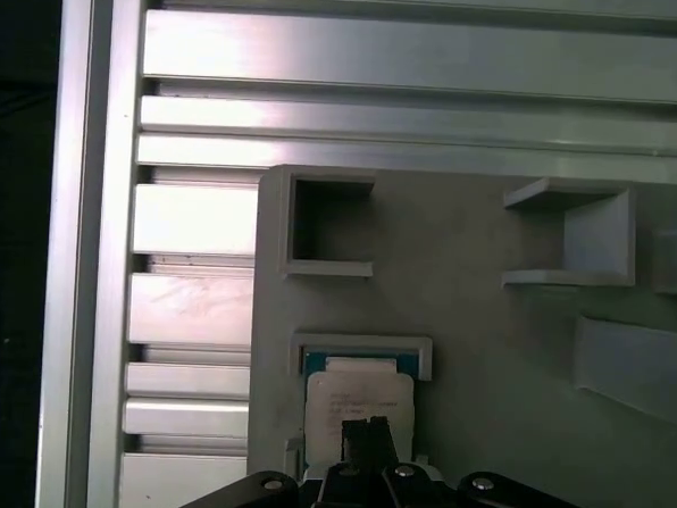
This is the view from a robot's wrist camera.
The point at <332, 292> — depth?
The point at <332, 292> sits about 19.5 centimeters away.
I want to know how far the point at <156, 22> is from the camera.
Maybe 20.5 centimeters.
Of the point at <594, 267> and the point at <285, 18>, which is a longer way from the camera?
The farther one is the point at <285, 18>.
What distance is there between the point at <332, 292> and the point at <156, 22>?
I'd say 14.7 centimeters.
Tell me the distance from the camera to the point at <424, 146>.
About 20.6 centimeters.
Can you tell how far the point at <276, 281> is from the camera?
That's 19.5 centimeters.
